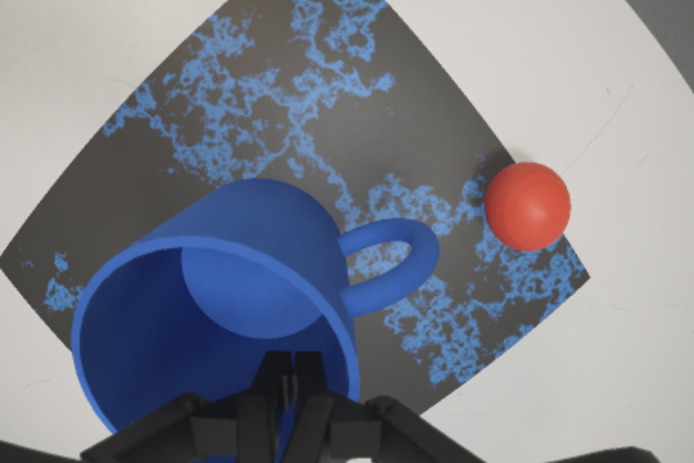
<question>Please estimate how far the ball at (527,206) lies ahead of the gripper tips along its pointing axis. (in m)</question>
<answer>About 0.063 meters along the axis.</answer>
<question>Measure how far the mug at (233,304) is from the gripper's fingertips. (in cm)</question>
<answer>Distance is 11.1 centimeters.</answer>
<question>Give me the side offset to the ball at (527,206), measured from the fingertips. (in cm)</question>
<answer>It comes to 9.6 centimeters right.</answer>
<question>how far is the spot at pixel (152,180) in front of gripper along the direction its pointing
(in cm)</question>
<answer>Looks like 10.5 centimeters.</answer>
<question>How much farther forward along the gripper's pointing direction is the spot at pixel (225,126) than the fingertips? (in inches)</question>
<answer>Roughly 4.1 inches.</answer>
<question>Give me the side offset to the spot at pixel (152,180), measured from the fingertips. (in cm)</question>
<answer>Probably 8.1 centimeters left.</answer>
